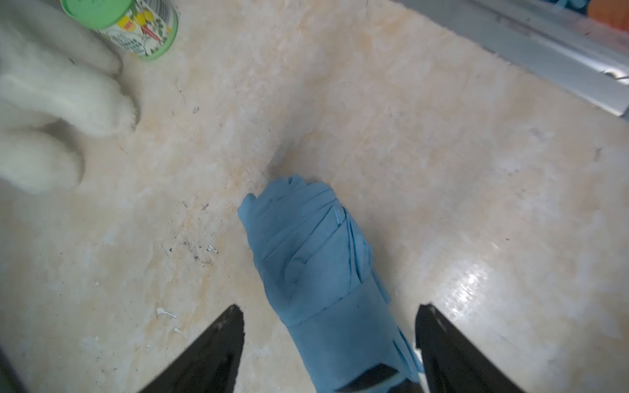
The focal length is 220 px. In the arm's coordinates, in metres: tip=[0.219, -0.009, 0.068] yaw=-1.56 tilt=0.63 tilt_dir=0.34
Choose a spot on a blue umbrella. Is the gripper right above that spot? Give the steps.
Blue umbrella: at (323, 272)
Going straight down, the gripper lands at: (330, 304)
Error right in the picture ~ -0.004 m
Error up in the picture ~ 0.014 m
Picture right, in the arm's axes = (cos(yaw), sin(yaw)) = (cos(-1.56), sin(-1.56)) = (0.011, -1.000)
Picture up, in the arm's axes = (-sin(yaw), cos(yaw)) = (1.000, 0.011)
Move = error right * picture right + error up * picture up = -0.004 * (0.011, -1.000) + 0.014 * (1.000, 0.011) = (0.014, 0.004) m
New position = tip + move = (0.219, -0.009) + (0.014, 0.004) = (0.233, -0.005) m
Length of the move = sqrt(0.014**2 + 0.004**2) = 0.015 m
Lined up (within 0.02 m)? 0.015 < 0.02, so yes
